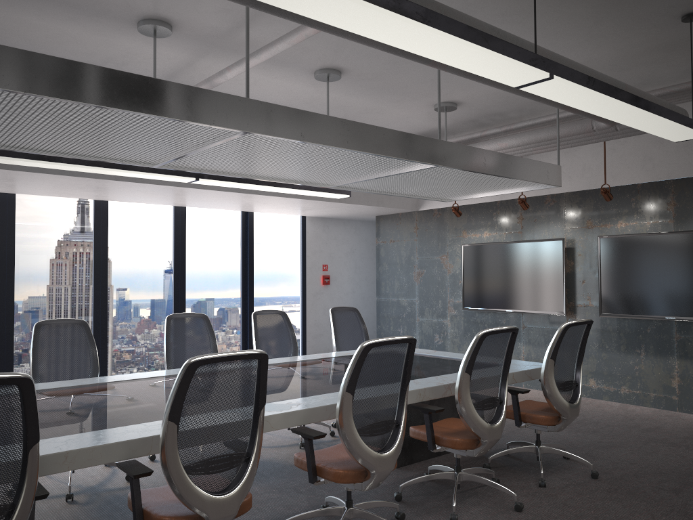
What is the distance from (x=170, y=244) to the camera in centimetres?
893

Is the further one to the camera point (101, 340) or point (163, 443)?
point (101, 340)

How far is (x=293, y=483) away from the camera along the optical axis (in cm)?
431

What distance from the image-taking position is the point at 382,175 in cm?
488

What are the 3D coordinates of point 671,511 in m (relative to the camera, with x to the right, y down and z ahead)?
(2.03, 1.57, 3.75)

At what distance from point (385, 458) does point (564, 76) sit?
2173 mm

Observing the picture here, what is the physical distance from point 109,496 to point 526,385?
5586mm

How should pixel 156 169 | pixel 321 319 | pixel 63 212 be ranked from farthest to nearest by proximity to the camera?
pixel 321 319
pixel 63 212
pixel 156 169

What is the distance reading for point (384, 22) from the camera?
7.60 feet

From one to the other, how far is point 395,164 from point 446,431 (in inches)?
76.1

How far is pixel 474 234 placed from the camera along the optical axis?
866 centimetres

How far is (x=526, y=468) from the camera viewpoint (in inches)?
182

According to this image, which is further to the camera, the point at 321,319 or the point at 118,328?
the point at 321,319

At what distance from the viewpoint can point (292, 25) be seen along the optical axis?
4.46 metres

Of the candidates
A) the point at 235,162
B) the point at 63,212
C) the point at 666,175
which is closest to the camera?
the point at 235,162

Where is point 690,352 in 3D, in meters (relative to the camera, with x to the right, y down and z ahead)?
(3.69, 0.99, 6.43)

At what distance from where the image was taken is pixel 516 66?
2806mm

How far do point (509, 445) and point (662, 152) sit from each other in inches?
154

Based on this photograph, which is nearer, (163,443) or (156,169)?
(163,443)

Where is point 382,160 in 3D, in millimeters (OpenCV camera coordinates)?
(260, -716, 4304)

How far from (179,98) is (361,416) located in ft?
6.34

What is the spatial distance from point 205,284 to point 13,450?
7.20 metres

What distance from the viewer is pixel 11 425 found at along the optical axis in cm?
211
